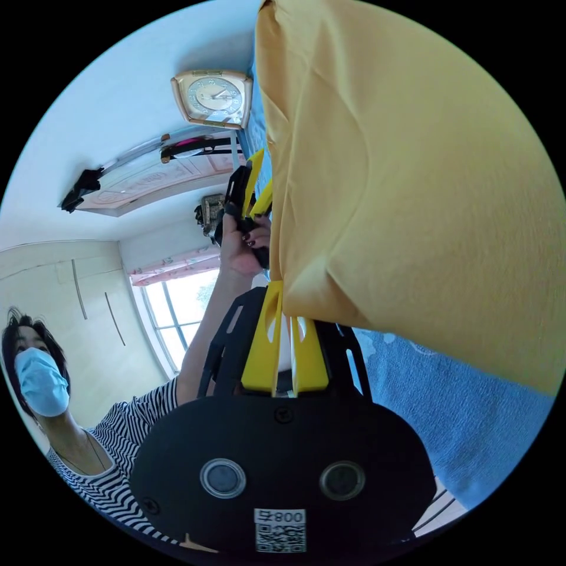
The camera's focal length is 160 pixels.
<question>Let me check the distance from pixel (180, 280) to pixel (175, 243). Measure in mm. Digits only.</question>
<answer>964</answer>
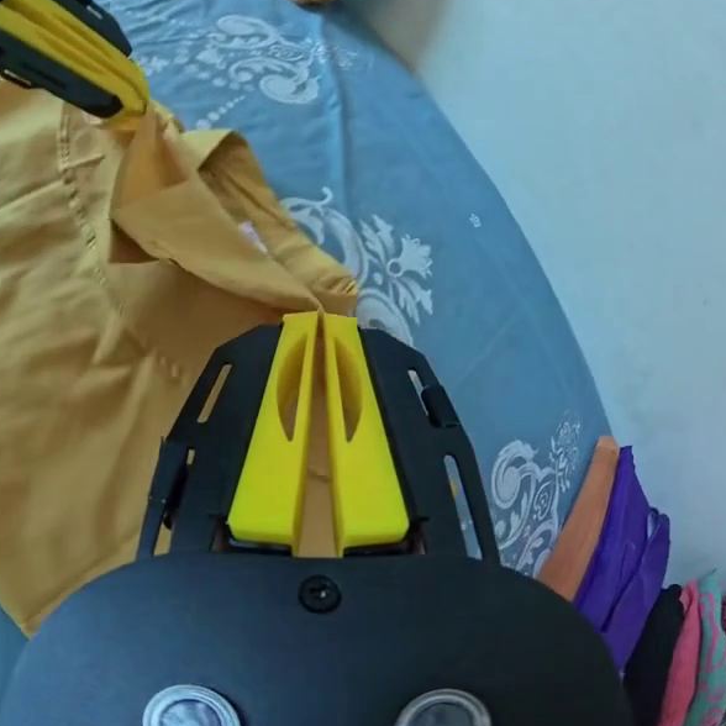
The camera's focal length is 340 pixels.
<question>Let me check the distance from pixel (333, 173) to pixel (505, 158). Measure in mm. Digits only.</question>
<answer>498</answer>
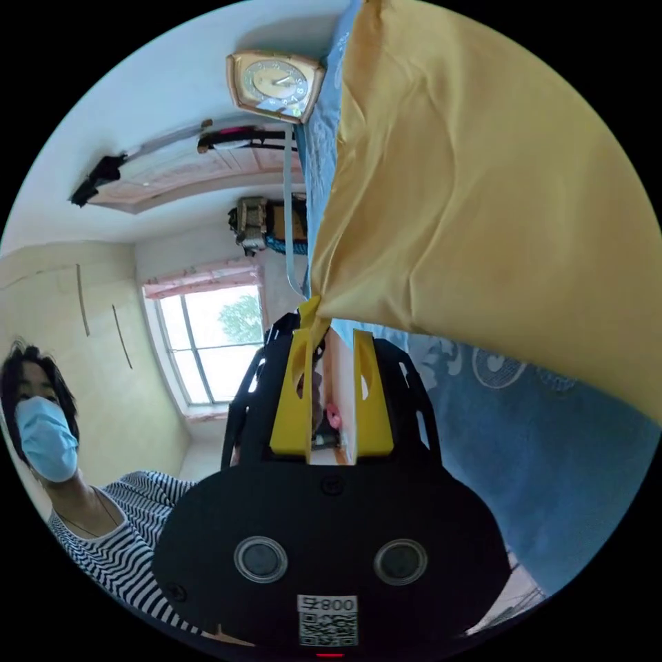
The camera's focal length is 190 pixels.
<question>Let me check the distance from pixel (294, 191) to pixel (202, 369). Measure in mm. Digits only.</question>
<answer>4330</answer>
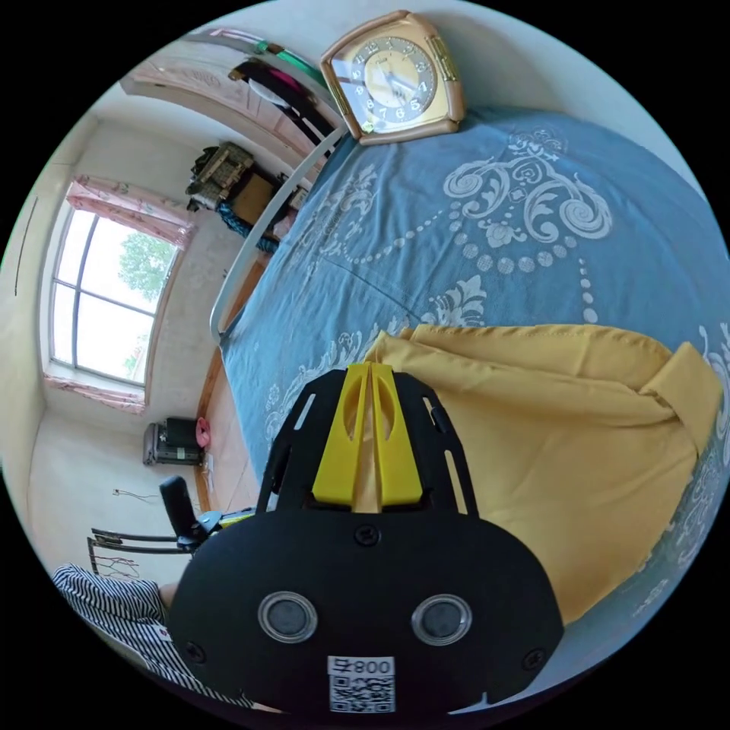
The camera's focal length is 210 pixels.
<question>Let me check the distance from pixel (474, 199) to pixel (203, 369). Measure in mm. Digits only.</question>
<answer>4774</answer>
